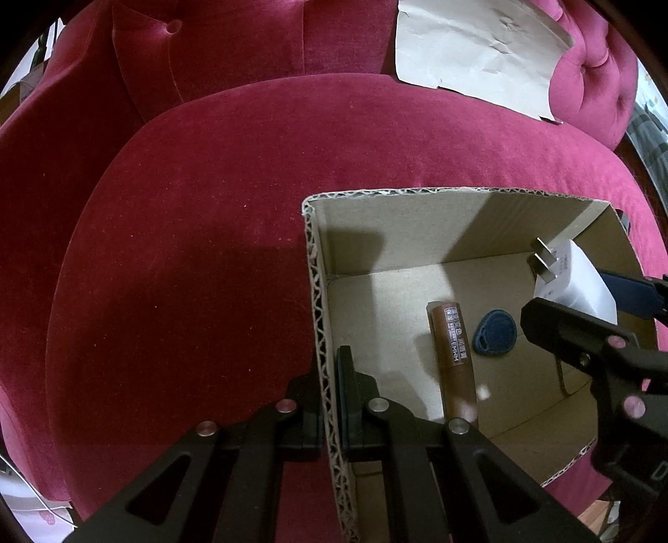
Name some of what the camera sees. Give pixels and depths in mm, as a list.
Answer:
- blue key fob (494, 334): 126 mm
- brown tube (452, 355): 115 mm

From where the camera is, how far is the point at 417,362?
0.415 ft

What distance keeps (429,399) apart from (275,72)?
39.8 cm

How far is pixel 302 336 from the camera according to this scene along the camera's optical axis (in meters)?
0.132

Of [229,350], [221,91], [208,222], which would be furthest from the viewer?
[221,91]

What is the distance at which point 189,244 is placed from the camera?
15.4cm

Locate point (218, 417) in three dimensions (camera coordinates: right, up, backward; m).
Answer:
(-0.061, -0.069, -0.116)

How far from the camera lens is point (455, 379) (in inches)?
4.42

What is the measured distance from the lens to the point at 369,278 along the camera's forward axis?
14.3 cm

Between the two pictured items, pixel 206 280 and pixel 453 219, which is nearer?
pixel 453 219

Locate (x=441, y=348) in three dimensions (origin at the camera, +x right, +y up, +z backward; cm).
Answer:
(5.6, -3.0, -12.1)

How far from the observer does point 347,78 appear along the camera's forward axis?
238 mm

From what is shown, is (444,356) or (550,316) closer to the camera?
(550,316)

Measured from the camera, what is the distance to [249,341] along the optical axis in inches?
5.17

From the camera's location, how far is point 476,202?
0.306ft

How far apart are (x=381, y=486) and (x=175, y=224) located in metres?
0.215

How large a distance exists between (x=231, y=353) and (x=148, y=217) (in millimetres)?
139

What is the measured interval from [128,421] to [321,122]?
281 mm
